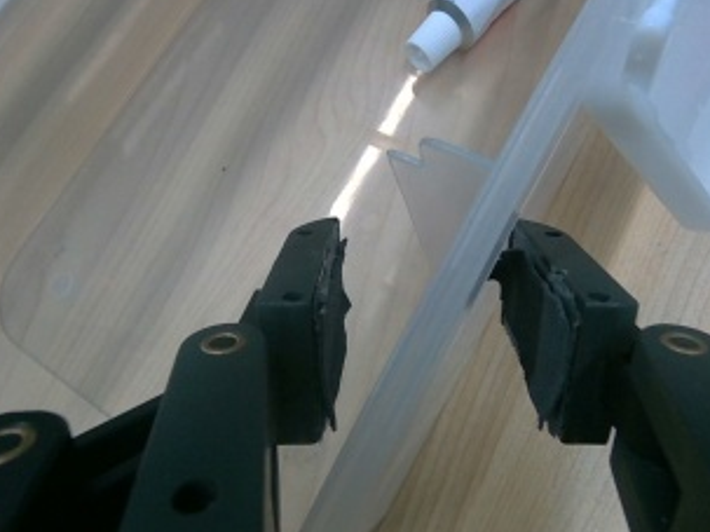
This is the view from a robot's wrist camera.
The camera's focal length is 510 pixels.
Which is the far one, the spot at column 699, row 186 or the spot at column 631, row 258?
Between the spot at column 699, row 186 and the spot at column 631, row 258, the more distant from the lens is the spot at column 631, row 258.

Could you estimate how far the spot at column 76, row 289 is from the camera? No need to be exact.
Relative to the camera, the spot at column 76, row 289 sits at a depth of 20 centimeters.

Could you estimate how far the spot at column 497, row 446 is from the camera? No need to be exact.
From where the picture was taken, the spot at column 497, row 446 is about 15 centimeters away.

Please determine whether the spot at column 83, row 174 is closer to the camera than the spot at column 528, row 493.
no

